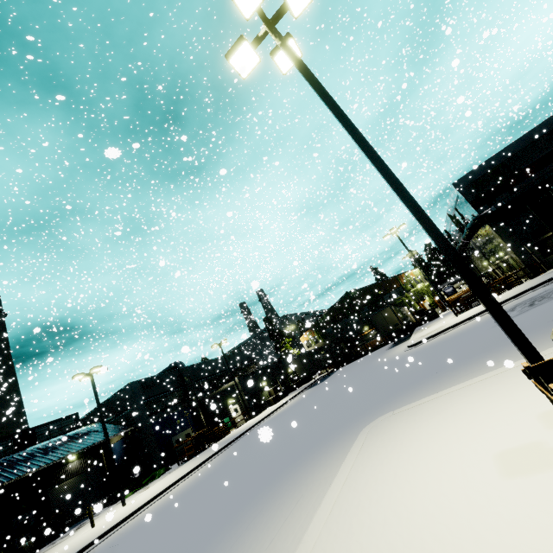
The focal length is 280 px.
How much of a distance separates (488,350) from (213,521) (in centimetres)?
1174

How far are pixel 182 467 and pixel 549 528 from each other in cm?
2679

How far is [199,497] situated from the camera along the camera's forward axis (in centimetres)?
1243

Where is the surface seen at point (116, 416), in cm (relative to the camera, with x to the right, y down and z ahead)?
(-1927, 1688, 3325)

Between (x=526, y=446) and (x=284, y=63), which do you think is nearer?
(x=526, y=446)

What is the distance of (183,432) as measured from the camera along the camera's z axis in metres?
34.0

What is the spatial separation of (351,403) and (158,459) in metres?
26.0

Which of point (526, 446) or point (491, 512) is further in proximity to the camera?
point (526, 446)

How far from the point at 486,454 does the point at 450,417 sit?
6.79ft

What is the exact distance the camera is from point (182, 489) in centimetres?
1595

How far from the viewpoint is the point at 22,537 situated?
18359 millimetres

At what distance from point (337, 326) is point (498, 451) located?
152 feet

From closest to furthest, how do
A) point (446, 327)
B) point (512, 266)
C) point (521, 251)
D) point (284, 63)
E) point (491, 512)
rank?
point (491, 512) < point (284, 63) < point (446, 327) < point (521, 251) < point (512, 266)

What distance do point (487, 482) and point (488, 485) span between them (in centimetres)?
7

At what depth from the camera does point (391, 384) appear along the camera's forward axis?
14.2 meters

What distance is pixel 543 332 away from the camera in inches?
385

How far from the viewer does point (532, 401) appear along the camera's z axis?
5316 millimetres

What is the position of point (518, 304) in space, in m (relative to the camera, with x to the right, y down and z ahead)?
(14.97, 1.74, 17.14)

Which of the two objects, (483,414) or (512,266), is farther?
(512,266)

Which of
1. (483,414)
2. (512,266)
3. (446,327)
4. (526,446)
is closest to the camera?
(526,446)

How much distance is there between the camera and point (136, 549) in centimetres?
999

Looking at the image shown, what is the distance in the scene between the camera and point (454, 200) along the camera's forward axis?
97.6 ft

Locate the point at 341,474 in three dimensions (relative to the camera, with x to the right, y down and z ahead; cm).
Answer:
(152, 461, 643)
